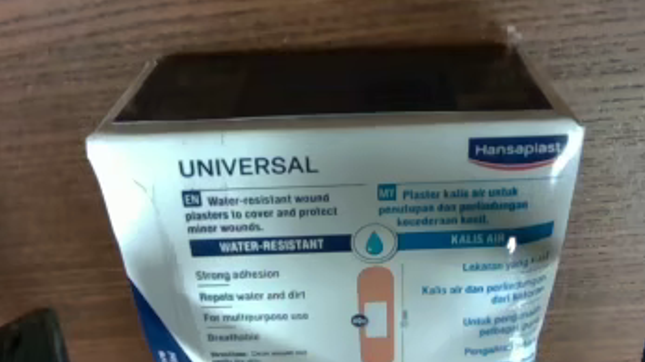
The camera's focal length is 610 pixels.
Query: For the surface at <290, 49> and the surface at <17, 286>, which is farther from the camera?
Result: surface at <17, 286>
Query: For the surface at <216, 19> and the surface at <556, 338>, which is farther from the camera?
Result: surface at <556, 338>
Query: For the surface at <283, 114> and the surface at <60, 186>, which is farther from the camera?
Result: surface at <60, 186>
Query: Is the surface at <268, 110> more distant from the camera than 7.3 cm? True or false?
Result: true
